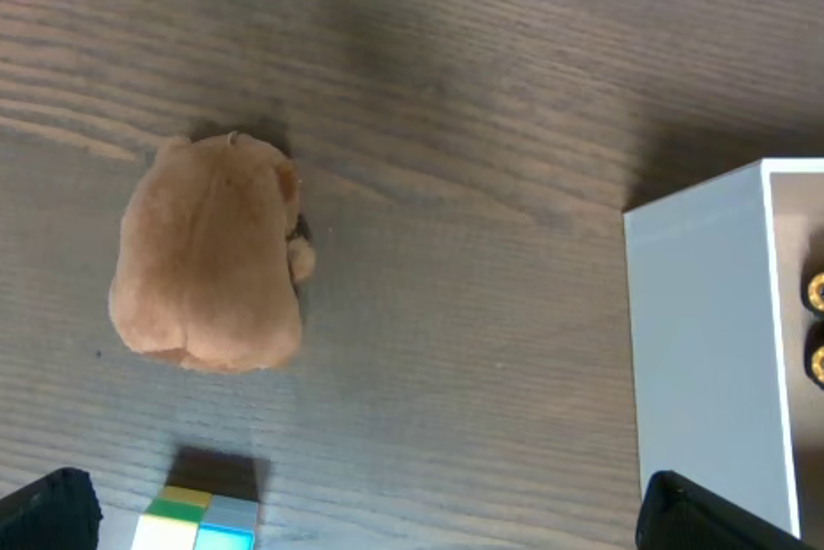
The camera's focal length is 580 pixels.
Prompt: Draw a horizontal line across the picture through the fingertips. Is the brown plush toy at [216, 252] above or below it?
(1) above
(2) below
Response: (1) above

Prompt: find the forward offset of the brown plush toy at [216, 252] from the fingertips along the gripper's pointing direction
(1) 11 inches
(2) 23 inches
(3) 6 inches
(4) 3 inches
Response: (3) 6 inches

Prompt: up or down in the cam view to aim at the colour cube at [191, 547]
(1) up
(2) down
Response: (2) down

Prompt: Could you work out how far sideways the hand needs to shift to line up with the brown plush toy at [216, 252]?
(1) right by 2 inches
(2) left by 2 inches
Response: (2) left by 2 inches

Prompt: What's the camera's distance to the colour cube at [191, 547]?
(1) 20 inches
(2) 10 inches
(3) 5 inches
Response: (2) 10 inches

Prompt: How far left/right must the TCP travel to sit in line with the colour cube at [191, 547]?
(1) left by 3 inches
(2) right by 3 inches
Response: (1) left by 3 inches

